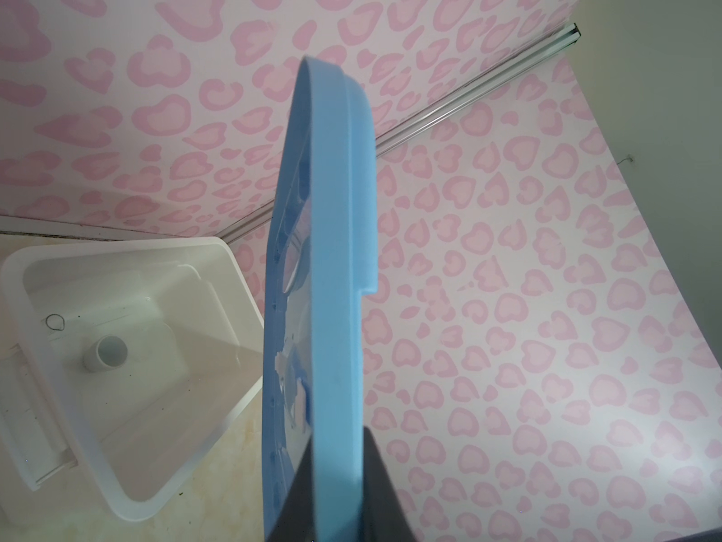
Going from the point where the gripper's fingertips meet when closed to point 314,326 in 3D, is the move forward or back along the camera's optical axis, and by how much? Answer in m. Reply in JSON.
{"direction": "back", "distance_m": 0.023}

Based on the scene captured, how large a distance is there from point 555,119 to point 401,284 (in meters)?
0.484

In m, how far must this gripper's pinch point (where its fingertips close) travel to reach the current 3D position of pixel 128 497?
0.257

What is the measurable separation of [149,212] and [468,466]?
0.884 meters

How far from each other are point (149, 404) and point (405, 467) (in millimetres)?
615

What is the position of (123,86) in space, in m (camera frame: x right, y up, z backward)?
(-0.261, 0.190, -0.313)

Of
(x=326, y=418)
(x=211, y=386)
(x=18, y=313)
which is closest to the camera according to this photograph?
(x=326, y=418)

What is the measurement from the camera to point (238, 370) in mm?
517

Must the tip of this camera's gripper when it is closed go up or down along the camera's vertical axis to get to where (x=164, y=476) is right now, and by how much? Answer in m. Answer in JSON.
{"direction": "down", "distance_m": 0.133}

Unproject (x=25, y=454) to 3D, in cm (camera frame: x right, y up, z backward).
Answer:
(-24.4, -12.5, -20.2)

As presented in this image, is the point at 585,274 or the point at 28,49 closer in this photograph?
the point at 28,49

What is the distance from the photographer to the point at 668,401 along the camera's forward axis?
69.5 cm

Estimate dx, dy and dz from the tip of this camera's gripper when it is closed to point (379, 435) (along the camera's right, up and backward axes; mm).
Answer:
(53, -346, -696)

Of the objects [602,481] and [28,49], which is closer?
[28,49]

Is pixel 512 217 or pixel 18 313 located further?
pixel 512 217

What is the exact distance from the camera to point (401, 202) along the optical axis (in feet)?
2.502

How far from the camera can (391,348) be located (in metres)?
0.780

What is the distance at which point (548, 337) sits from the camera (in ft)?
2.389

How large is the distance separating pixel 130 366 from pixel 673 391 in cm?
105.1

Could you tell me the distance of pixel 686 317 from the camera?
69.1 centimetres

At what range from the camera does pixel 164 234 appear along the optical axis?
65.2 centimetres

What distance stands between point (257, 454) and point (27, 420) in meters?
0.498

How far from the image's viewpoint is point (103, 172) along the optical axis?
40.5cm

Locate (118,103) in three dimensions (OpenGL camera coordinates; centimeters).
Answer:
(-27.8, 17.9, -32.6)

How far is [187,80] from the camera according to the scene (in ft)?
1.145

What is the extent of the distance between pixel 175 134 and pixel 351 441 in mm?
483

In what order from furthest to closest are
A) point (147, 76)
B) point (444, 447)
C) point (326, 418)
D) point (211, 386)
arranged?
1. point (444, 447)
2. point (211, 386)
3. point (147, 76)
4. point (326, 418)
